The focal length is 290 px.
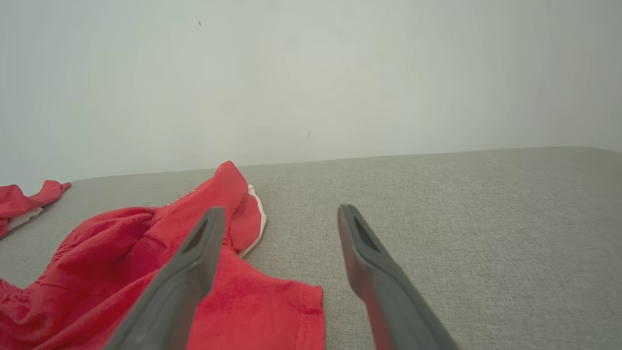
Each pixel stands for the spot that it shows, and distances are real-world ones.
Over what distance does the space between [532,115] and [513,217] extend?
0.41m

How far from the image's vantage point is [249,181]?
42.4cm

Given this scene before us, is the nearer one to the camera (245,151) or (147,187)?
(147,187)

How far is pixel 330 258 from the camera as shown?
0.25 metres

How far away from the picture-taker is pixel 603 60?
525mm

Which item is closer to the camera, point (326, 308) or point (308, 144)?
point (326, 308)

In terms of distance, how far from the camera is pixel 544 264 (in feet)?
0.73

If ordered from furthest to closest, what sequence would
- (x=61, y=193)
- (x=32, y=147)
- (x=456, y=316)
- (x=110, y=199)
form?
(x=32, y=147) → (x=61, y=193) → (x=110, y=199) → (x=456, y=316)

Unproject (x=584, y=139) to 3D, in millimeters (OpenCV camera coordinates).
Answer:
(537, -70, 577)

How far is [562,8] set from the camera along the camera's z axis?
20.00 inches

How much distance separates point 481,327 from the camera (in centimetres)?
18.0

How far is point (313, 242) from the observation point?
27.1cm

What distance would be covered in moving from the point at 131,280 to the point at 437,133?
0.60 m

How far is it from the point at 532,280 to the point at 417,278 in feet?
0.27

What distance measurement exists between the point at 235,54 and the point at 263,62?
6.2 centimetres

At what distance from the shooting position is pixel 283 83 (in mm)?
615

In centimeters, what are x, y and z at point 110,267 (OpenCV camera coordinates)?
(-16.4, 7.5, 21.3)

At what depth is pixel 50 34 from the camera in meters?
0.63

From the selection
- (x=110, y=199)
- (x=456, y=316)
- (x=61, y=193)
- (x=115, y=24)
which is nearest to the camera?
(x=456, y=316)

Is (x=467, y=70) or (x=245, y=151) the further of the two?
(x=245, y=151)

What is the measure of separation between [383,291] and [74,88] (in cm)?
89.2

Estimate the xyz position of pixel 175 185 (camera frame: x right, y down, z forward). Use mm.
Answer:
(-220, 16, 448)

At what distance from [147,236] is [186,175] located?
27.4 centimetres
